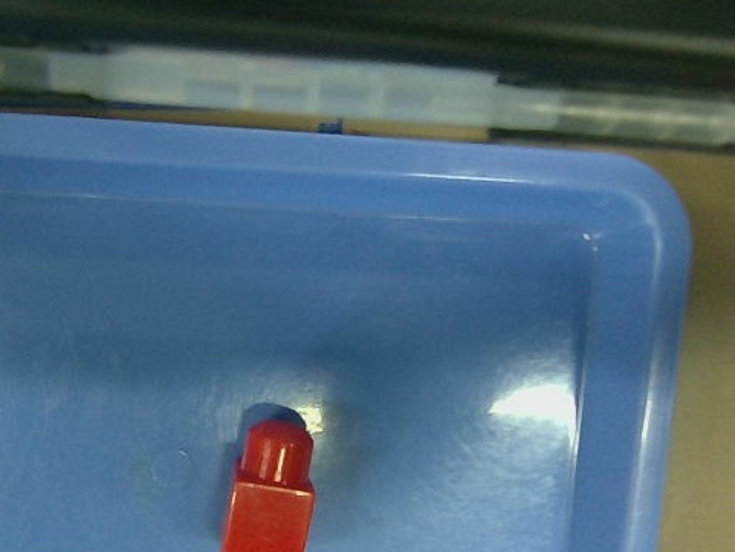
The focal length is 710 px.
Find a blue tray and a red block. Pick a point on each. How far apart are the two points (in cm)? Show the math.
Blue tray: at (63, 305), depth ≈ 27.8 cm
Red block: at (271, 506), depth ≈ 26.4 cm
Gap in the image plane ≈ 11.2 cm
Depth gap = 27.8 - 26.4 = 1.4 cm
Total distance = √(gap in the image plane² + depth gap²) = √(11.2² + 1.4²) = 11.3 cm
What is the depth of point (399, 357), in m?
0.293
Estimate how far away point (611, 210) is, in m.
0.275
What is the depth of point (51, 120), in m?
0.242
